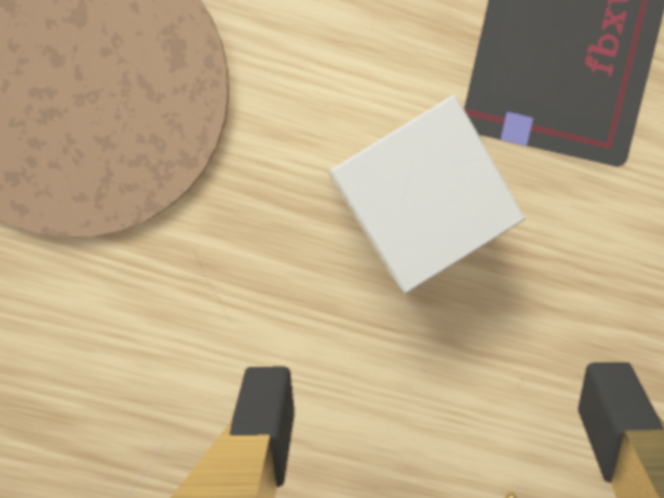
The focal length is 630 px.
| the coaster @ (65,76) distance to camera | 0.182 m |
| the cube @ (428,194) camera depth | 0.155 m |
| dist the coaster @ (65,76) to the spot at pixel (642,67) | 0.168 m |
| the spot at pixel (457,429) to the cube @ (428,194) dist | 0.085 m |
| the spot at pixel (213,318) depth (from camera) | 0.194 m |
